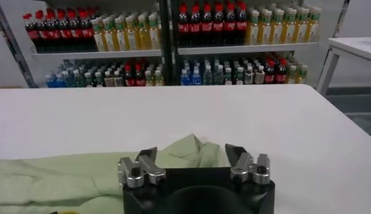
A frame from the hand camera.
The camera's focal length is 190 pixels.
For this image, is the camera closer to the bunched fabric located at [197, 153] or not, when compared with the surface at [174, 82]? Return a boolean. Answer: true
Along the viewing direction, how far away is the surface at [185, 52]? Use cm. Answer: Its depth is about 120.9 centimeters.
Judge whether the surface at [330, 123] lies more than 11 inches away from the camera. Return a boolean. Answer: true
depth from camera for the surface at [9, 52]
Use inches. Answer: Roughly 75.6 inches.
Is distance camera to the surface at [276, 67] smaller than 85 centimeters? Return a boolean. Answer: false
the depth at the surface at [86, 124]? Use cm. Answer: 43.6 centimeters or so.
